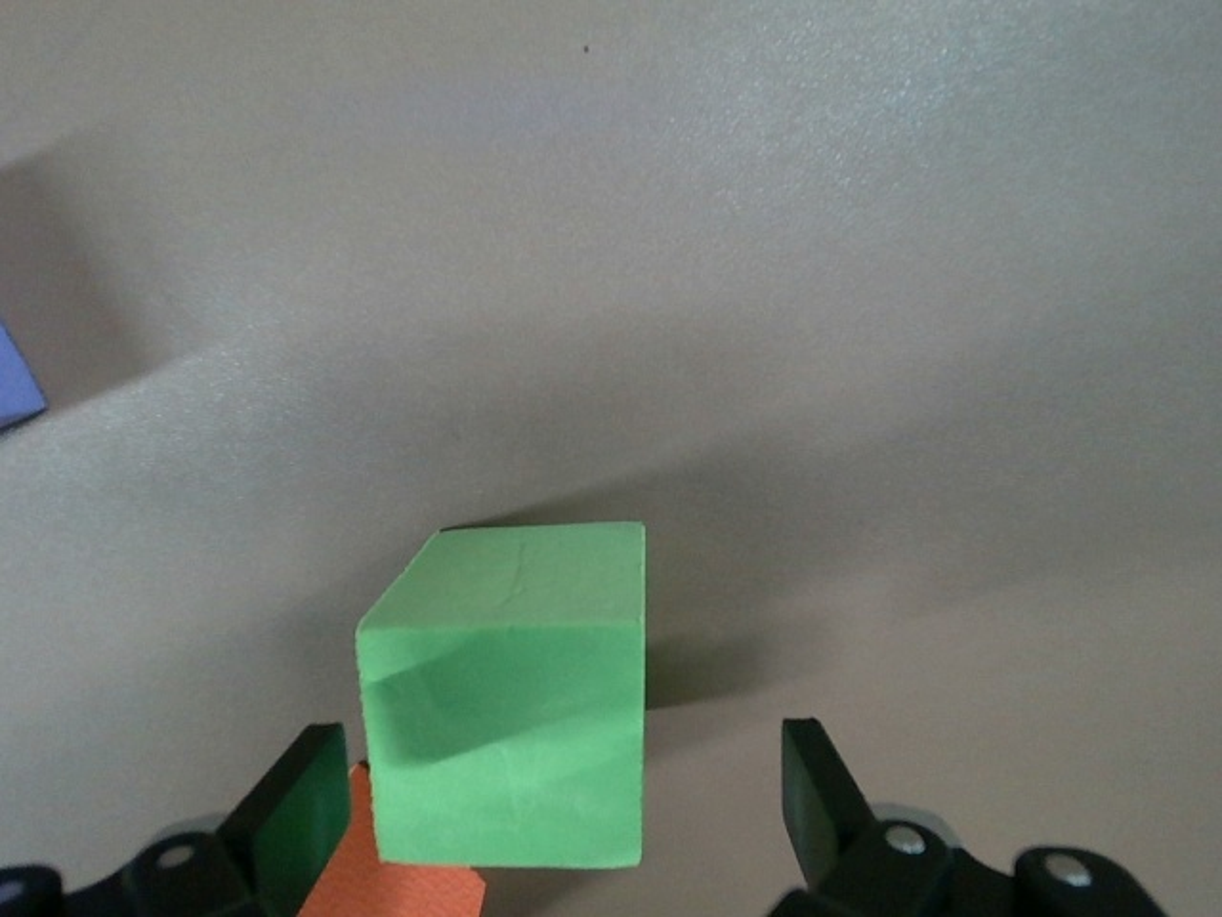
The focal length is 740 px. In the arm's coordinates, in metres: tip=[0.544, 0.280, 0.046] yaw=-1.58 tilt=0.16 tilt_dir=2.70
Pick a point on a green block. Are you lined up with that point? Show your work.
Green block: at (505, 717)
Where the gripper would land: (567, 730)
Offset right in the picture ≈ -0.009 m
Offset up in the picture ≈ 0.015 m
Picture right, in the arm's axes = (cos(yaw), sin(yaw)) = (cos(-1.58), sin(-1.58)) = (-0.009, -1.000)
Picture up, in the arm's axes = (-sin(yaw), cos(yaw)) = (1.000, -0.009)
Move = offset right · picture right + offset up · picture up = -0.009 · (-0.009, -1.000) + 0.015 · (1.000, -0.009) = (0.015, 0.009) m
Target = tip + move = (0.544, 0.280) + (0.015, 0.009) = (0.559, 0.289) m
Length of the move = √(0.015² + 0.009²) = 0.017 m
Lined up (within 0.02 m)? 0.017 < 0.02, so yes
